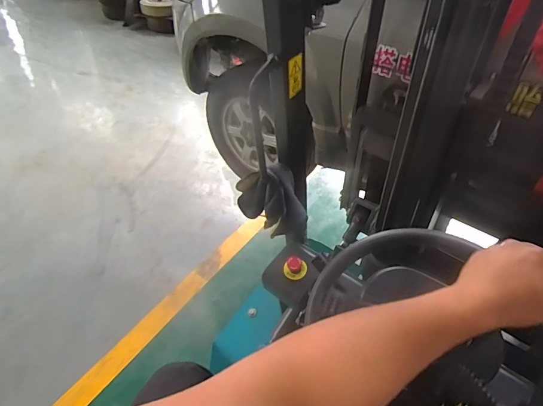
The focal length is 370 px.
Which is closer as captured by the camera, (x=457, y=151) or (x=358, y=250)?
(x=358, y=250)

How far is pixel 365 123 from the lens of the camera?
121.2 cm

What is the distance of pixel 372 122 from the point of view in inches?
47.32

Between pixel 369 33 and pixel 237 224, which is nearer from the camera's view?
pixel 369 33

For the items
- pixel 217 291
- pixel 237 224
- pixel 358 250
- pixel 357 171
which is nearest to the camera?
pixel 358 250

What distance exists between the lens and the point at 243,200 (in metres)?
0.852

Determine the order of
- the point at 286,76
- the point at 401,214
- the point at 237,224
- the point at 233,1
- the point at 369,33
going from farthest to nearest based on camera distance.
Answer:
the point at 237,224 → the point at 233,1 → the point at 369,33 → the point at 401,214 → the point at 286,76

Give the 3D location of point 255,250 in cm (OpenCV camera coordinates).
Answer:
(-9.9, 29.7, 230.4)

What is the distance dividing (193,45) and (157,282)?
1290 mm

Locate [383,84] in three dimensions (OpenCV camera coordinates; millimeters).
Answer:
(370, -392, 1218)

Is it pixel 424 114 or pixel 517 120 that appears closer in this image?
pixel 424 114

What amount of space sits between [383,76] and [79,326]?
1.862 meters

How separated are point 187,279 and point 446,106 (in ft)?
5.562

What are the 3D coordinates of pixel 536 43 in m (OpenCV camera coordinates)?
(0.563, -0.339, 0.784)

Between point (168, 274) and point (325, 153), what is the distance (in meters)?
1.192

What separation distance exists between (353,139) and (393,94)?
8.38 inches

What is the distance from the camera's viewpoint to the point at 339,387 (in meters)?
0.324

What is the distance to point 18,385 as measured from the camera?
180.9 centimetres

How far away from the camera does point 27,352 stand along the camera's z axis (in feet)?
5.963

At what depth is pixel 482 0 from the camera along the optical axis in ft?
1.936

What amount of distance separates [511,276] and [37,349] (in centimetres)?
213.7

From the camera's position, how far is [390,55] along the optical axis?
1134 millimetres

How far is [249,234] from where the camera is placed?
237.6 cm
